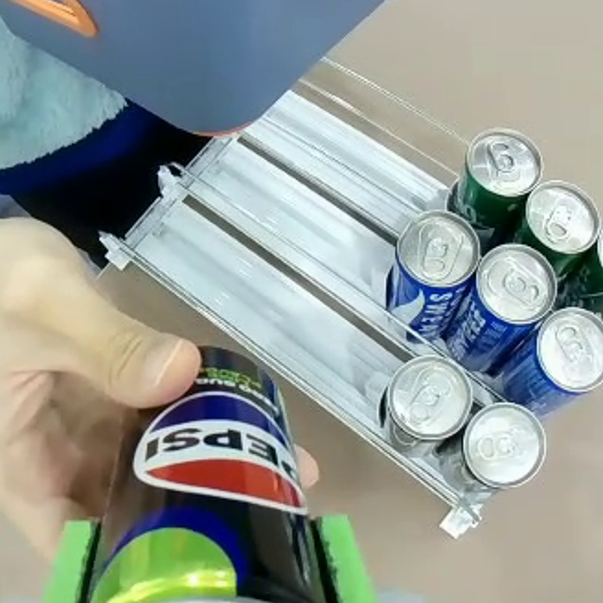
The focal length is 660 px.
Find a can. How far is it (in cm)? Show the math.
Location: (434, 265)
Opposite edges: (395, 254), (466, 290)
Span in pixels = sqrt((466 - 395)^2 + (290 - 254)^2) = 80 px
Physical span ≈ 5.0 cm
Distance = focal length * physical span / span in pixels = 660 * 5.0 / 80 = 41.2 cm
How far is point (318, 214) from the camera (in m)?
0.555
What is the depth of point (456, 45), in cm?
57.5
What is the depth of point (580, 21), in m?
0.557
